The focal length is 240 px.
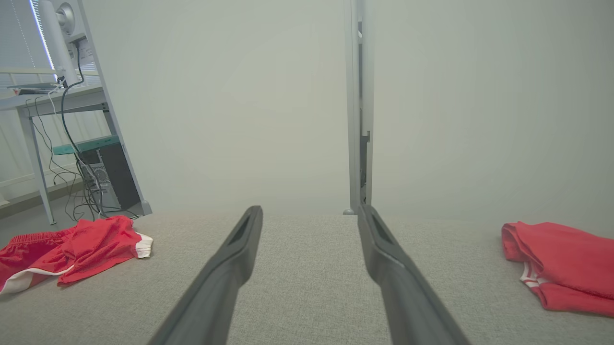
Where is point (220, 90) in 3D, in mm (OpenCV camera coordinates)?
(-285, -336, 778)

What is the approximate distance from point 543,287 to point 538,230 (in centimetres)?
11.0

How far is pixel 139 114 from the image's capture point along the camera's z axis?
0.909 m

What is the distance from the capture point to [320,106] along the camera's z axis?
0.708m

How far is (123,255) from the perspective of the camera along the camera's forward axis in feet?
1.277

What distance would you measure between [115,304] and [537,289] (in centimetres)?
50.2

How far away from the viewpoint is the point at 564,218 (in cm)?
61.5

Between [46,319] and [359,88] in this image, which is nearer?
[46,319]

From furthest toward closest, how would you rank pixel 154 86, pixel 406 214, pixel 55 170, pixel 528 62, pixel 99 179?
pixel 55 170 > pixel 99 179 > pixel 154 86 > pixel 406 214 > pixel 528 62

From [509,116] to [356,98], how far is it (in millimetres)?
387

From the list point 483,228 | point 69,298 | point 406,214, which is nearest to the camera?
point 69,298

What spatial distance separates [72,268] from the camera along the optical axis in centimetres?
36.0

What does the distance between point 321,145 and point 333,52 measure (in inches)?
10.28

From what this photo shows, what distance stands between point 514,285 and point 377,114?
52.5 centimetres

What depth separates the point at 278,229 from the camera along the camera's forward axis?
1.461 feet

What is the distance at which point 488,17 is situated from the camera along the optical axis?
0.523 m

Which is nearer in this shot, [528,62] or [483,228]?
[483,228]

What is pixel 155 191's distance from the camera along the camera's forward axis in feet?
3.421

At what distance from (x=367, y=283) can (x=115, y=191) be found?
191.6 centimetres

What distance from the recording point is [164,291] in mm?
308

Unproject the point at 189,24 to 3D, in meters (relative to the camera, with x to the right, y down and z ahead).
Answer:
(-0.368, -0.527, 0.726)

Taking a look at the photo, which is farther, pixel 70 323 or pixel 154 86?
pixel 154 86

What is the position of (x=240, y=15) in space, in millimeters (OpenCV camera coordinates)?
(-193, -515, 676)
